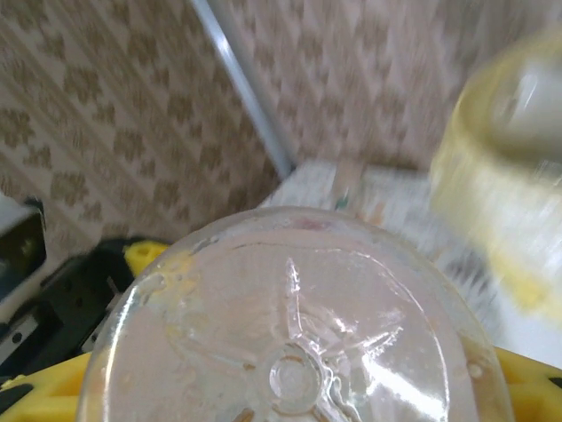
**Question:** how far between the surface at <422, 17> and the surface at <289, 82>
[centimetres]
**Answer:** 33.7 cm

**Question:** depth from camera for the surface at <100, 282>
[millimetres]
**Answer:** 251 mm

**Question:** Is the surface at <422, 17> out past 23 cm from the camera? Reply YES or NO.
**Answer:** YES

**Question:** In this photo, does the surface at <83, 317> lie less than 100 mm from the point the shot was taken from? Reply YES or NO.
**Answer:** NO

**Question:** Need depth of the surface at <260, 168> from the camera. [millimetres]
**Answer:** 955 mm

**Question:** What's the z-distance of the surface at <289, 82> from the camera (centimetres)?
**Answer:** 78.9 cm

